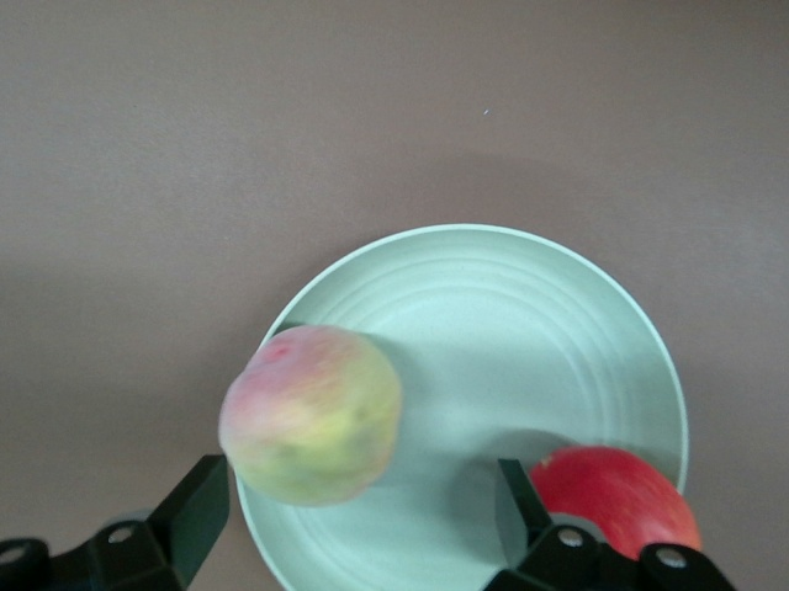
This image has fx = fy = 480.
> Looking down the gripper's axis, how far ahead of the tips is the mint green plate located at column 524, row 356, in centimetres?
9.5 centimetres.
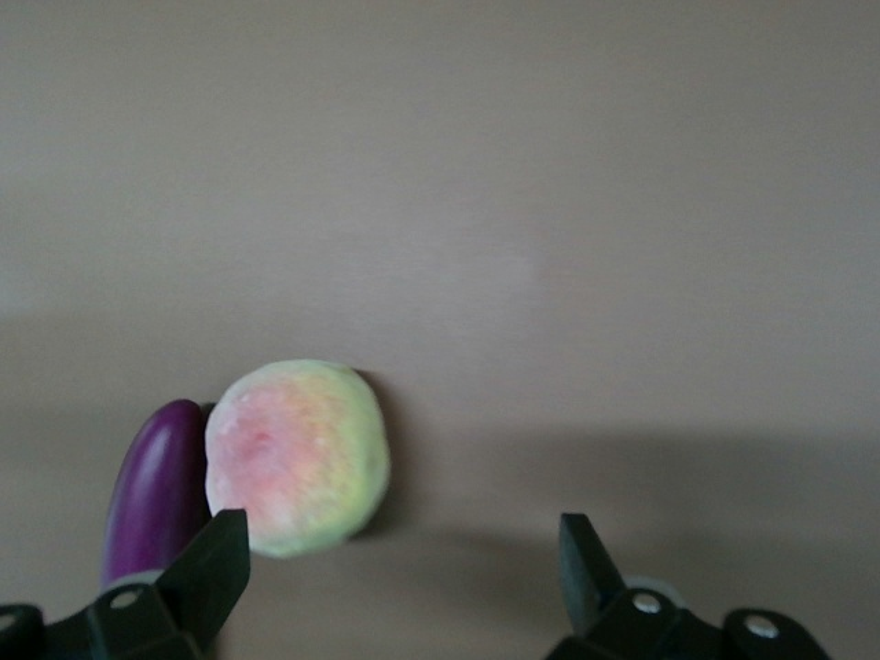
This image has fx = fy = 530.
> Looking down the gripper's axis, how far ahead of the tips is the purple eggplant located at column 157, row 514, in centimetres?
6.5 centimetres.
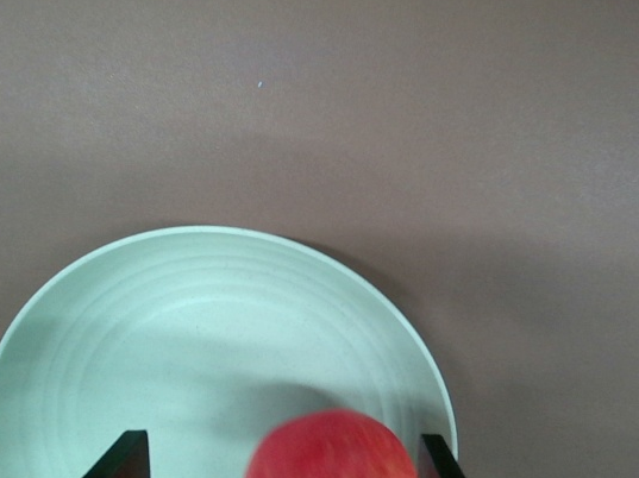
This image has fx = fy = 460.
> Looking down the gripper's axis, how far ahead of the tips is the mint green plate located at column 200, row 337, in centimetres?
6.6 centimetres.
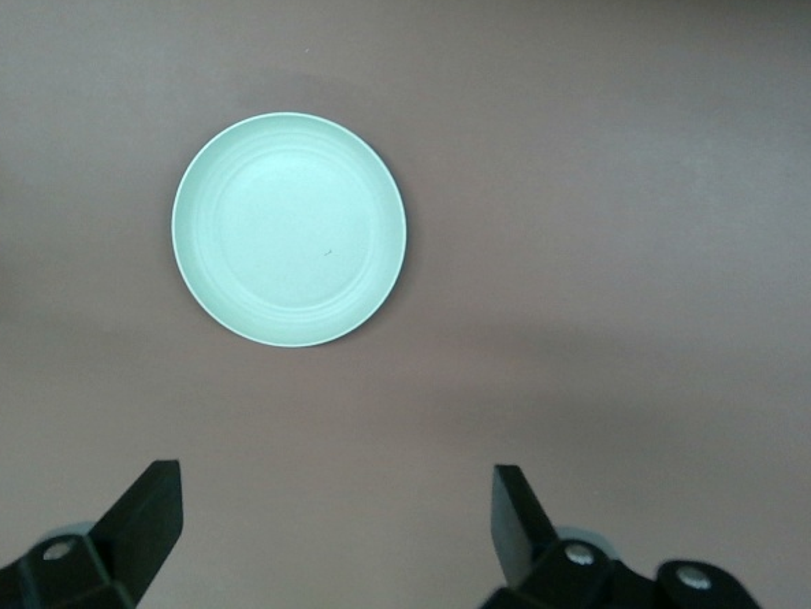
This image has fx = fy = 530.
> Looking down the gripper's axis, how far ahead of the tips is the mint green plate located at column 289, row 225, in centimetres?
37.8 centimetres.
